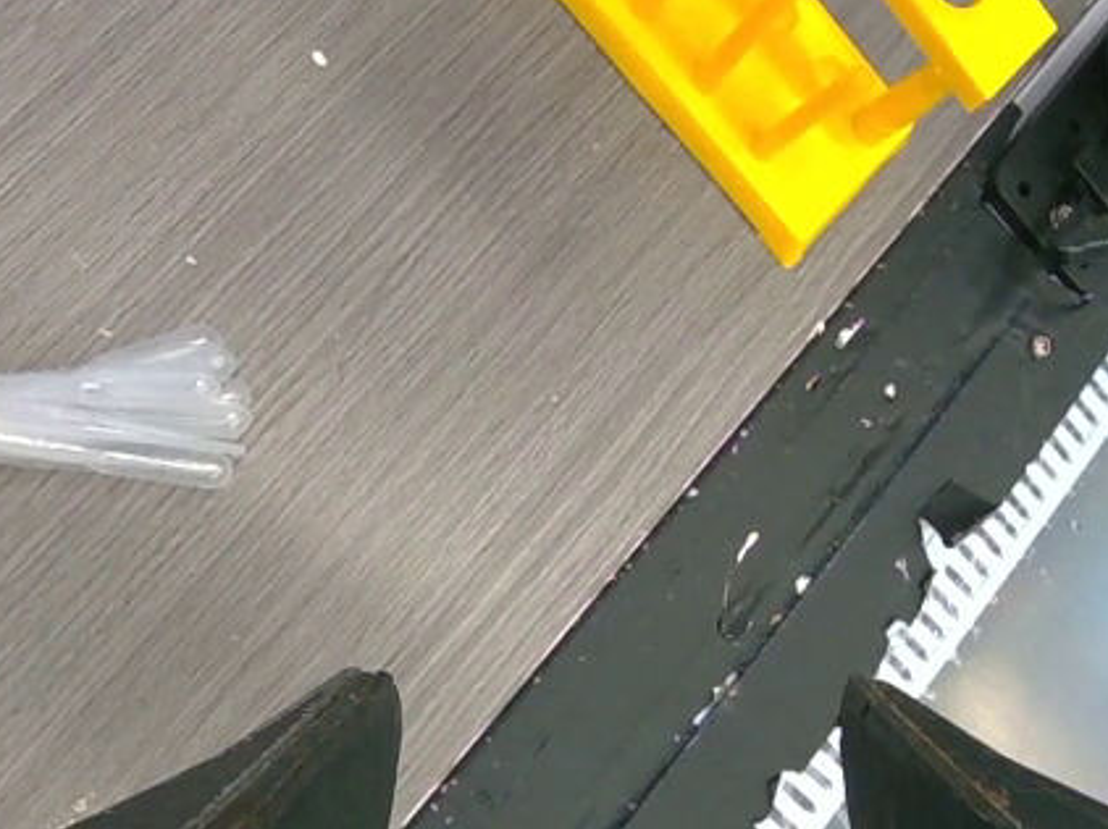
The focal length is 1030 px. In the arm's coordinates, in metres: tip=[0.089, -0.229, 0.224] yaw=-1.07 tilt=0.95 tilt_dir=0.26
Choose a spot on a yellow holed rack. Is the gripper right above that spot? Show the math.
Yellow holed rack: at (704, 14)
Spot straight below the gripper: (418, 639)
Offset right in the picture ≈ 0.095 m
Offset up in the picture ≈ 0.224 m
Picture right, in the arm's axes = (cos(yaw), sin(yaw)) = (cos(-1.07), sin(-1.07)) = (0.480, -0.877)
Picture up, in the arm's axes = (-sin(yaw), cos(yaw)) = (0.877, 0.480)
Move = offset right × picture right + offset up × picture up = 0.095 × (0.480, -0.877) + 0.224 × (0.877, 0.480) = (0.242, 0.024) m
Target = tip + move = (0.089, -0.229) + (0.242, 0.024) = (0.331, -0.205) m
Length of the move = √(0.242² + 0.024²) = 0.243 m
Lined up (within 0.02 m)? 0.243 ≥ 0.02, so no
